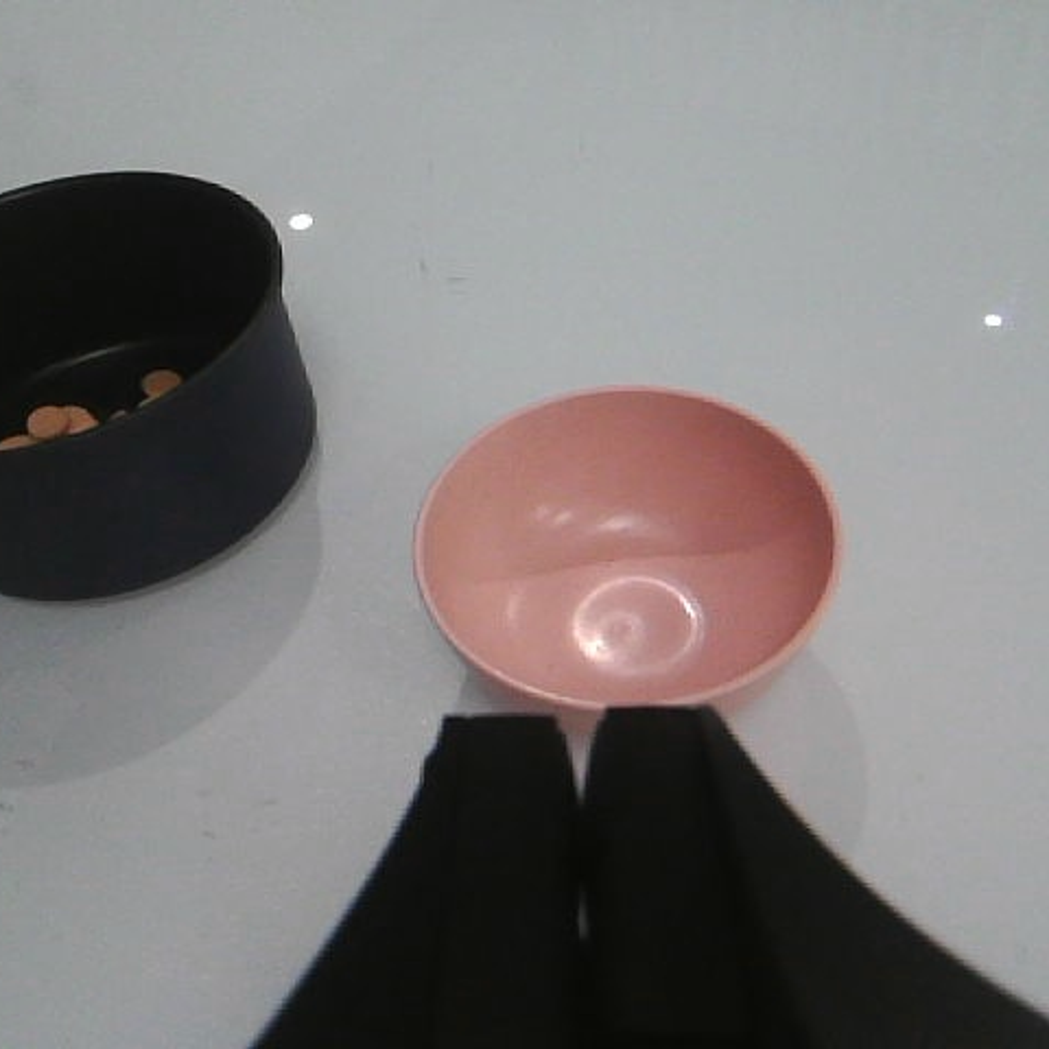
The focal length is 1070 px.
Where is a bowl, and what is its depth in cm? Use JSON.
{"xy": [628, 545], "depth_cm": 40.5}
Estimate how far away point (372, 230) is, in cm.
58.7
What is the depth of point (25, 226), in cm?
48.5
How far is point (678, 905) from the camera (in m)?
0.083
